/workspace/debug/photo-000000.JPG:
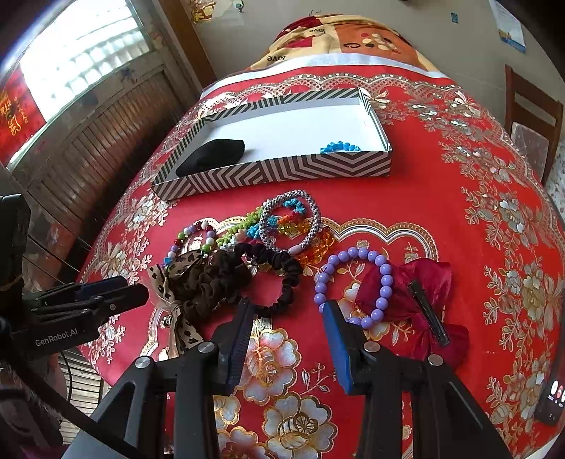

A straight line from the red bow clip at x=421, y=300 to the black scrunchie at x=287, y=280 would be 10.5 centimeters long.
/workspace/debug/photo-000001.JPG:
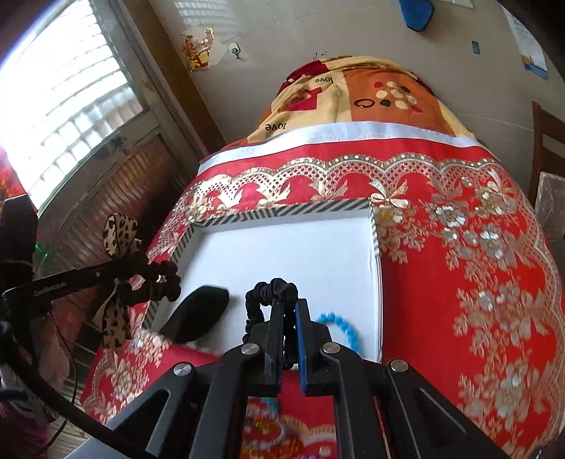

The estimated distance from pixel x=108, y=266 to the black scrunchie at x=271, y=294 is 16.5 centimeters.
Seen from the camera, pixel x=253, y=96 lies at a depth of 64.5 centimeters.
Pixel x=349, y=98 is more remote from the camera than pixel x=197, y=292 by 15.5 centimeters.
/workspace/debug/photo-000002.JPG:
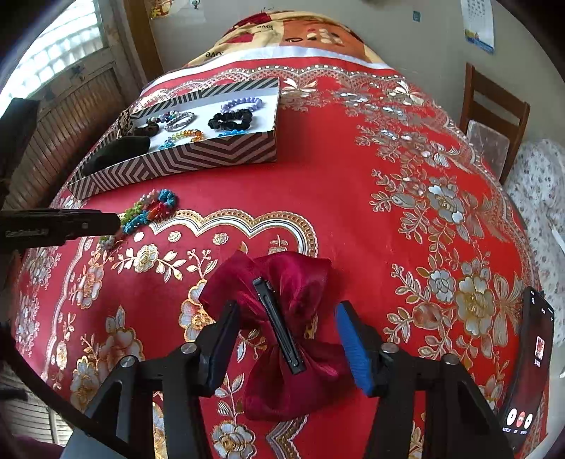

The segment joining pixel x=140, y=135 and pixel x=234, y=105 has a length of 17.2 centimeters.
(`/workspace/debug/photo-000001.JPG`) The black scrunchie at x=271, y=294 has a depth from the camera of 13.1 centimeters.
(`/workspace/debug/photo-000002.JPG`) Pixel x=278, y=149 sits 22.1 centimeters from the camera.
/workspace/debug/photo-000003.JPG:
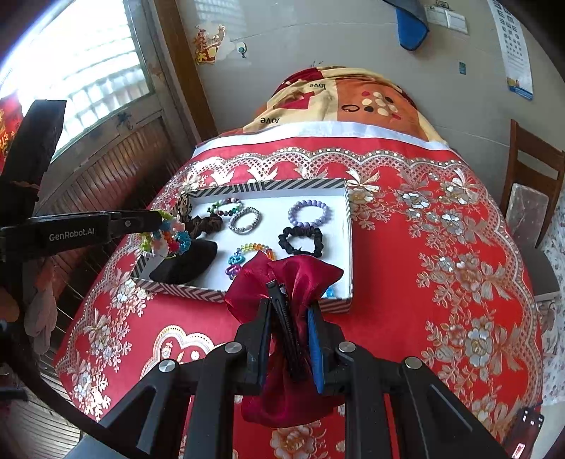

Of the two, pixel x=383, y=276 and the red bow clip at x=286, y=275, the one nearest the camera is the red bow clip at x=286, y=275.
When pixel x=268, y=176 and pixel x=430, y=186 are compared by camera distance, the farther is pixel x=268, y=176.
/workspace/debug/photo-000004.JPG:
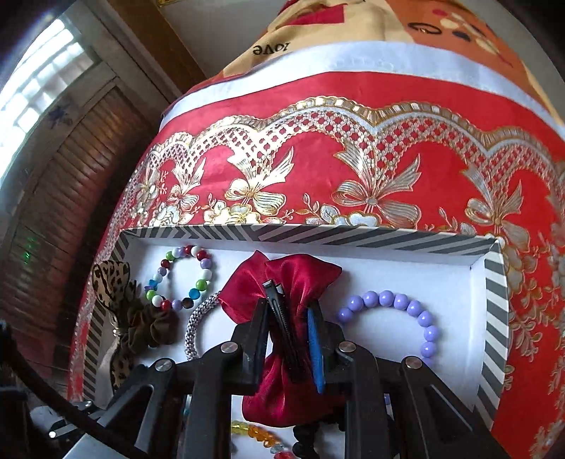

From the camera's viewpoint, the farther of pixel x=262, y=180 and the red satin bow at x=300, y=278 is pixel x=262, y=180.
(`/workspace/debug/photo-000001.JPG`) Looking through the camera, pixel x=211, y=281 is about 33.3 centimeters away.
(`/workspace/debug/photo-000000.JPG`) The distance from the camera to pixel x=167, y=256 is 24.3 centimeters.
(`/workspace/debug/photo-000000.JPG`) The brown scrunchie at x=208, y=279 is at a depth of 18.7 centimeters.
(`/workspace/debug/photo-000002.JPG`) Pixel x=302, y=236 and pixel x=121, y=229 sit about 17.9 centimeters from each other.
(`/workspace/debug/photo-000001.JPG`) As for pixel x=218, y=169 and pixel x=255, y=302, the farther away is pixel x=218, y=169.
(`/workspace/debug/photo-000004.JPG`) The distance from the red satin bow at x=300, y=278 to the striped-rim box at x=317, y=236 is 2.6 centimeters.
